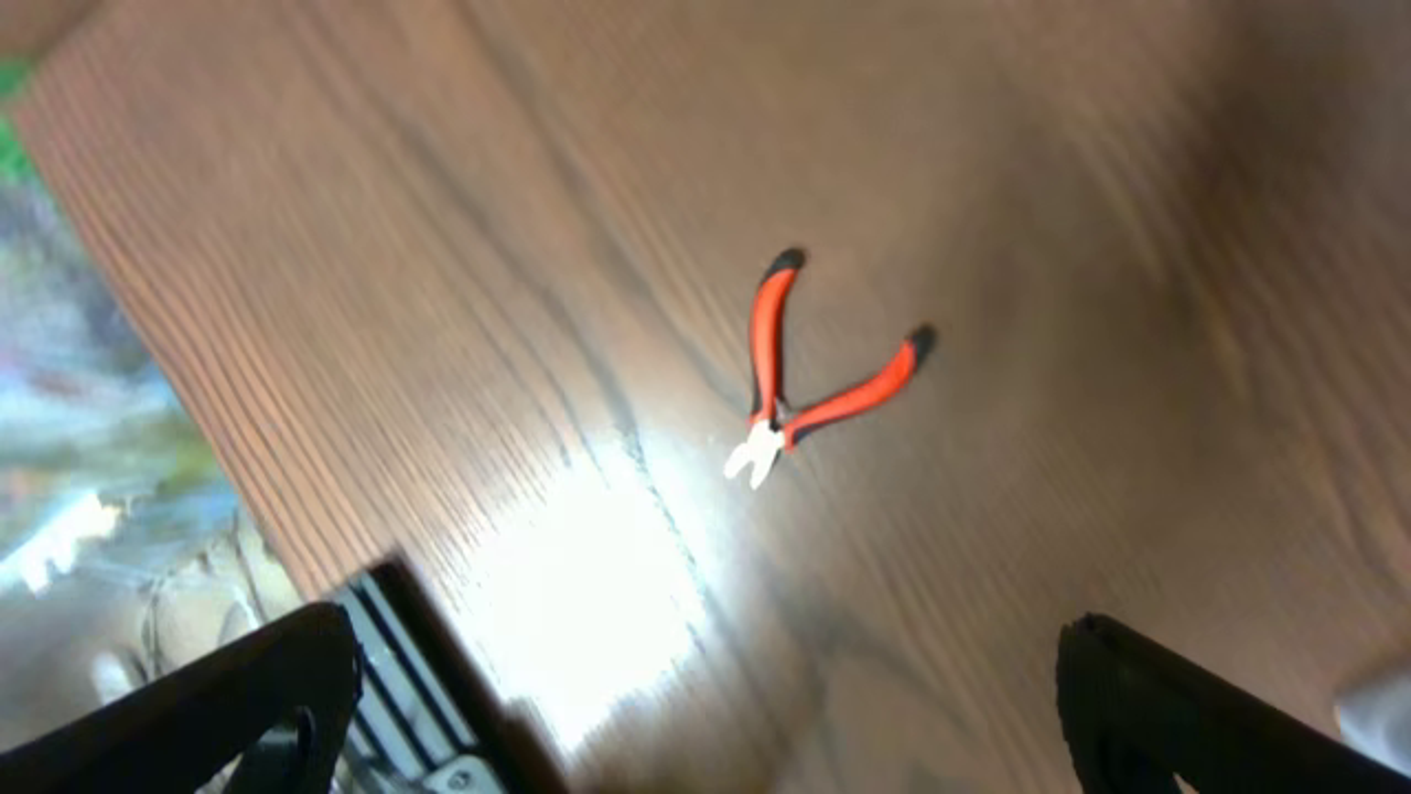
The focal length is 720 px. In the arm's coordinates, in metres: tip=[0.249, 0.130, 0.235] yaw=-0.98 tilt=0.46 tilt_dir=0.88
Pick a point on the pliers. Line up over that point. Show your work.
Pliers: at (781, 426)
Where the gripper would land: (780, 458)
Offset right in the image: about 0.001 m
Offset up in the image: about 0.015 m
Image right, in the arm's axes = (cos(yaw), sin(yaw)) = (cos(-0.98), sin(-0.98)) = (0.557, -0.830)
Image up, in the arm's axes = (-sin(yaw), cos(yaw)) = (0.830, 0.557)
Move = offset right * image right + offset up * image up = 0.001 * (0.557, -0.830) + 0.015 * (0.830, 0.557) = (0.013, 0.008) m
Target = tip + move = (0.249, 0.130) + (0.013, 0.008) = (0.262, 0.138) m
Distance to move = sqrt(0.013^2 + 0.008^2) = 0.015 m
Lined up before the move (within 0.02 m)? 0.015 < 0.02, so yes
